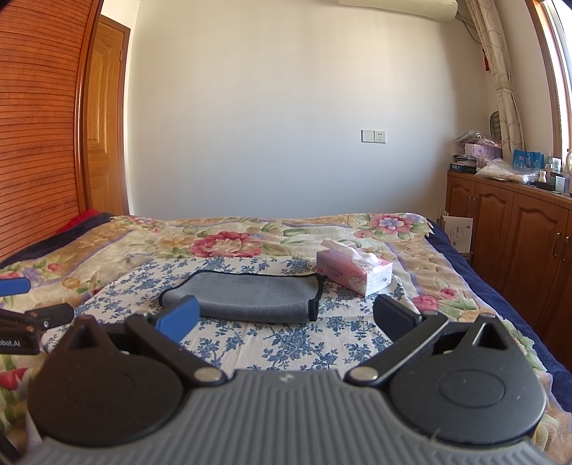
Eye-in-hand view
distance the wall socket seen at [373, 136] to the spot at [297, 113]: 53.8 centimeters
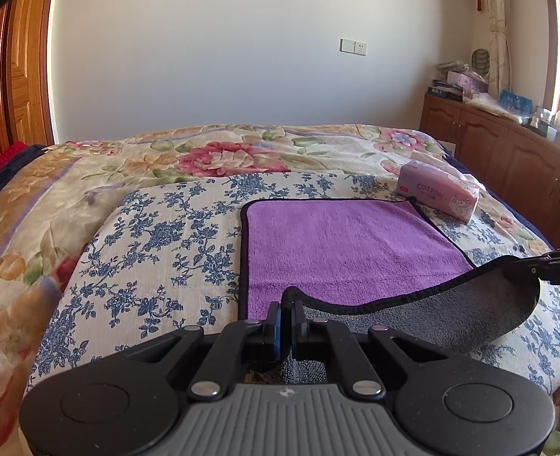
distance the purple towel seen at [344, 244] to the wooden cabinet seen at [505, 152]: 130.7 centimeters
